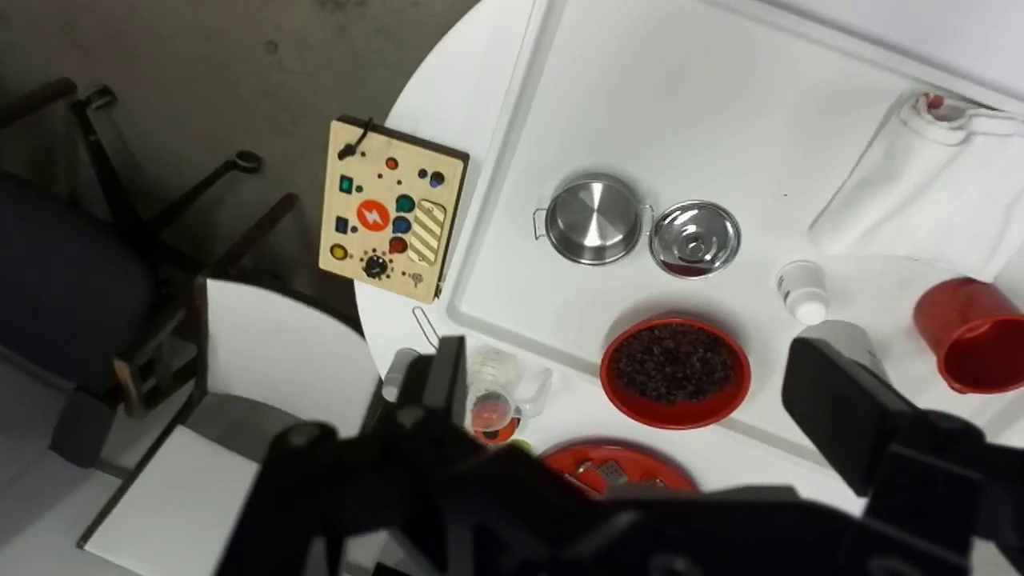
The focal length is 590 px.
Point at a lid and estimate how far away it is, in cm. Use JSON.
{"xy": [694, 239], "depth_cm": 63.0}
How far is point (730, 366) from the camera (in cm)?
68.6
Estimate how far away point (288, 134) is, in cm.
169.9
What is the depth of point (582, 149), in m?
0.610
